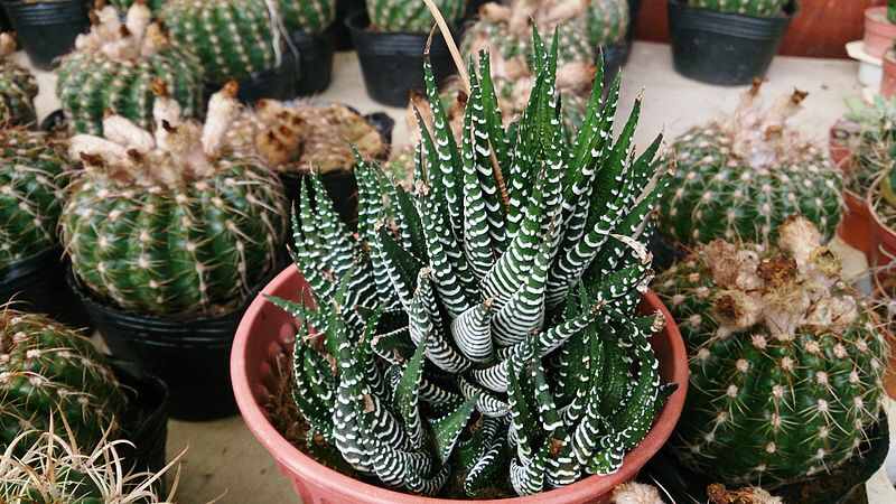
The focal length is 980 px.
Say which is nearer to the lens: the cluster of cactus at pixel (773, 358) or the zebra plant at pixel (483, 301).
the zebra plant
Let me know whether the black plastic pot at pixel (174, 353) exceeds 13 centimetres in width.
no
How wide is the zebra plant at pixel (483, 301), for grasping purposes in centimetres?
approximately 12.0 centimetres
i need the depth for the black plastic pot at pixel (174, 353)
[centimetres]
approximately 41.1 centimetres
